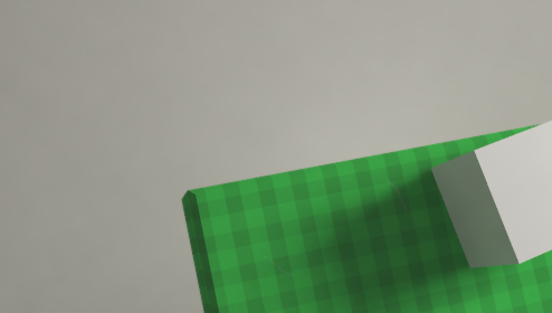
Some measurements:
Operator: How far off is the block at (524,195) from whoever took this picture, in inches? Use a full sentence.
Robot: The block at (524,195) has a depth from the camera of 9.7 inches.
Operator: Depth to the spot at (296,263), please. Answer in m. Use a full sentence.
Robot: The spot at (296,263) appears at a camera distance of 0.267 meters.
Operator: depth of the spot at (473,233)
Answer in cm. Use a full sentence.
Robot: The spot at (473,233) has a depth from the camera of 26.6 centimeters.
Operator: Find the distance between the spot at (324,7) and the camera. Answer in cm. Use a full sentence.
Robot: The spot at (324,7) sits 113.2 centimeters from the camera.
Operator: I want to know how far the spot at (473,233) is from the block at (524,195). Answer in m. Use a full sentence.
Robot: The actual distance between the spot at (473,233) and the block at (524,195) is close to 0.026 meters.
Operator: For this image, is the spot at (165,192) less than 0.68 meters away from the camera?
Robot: No
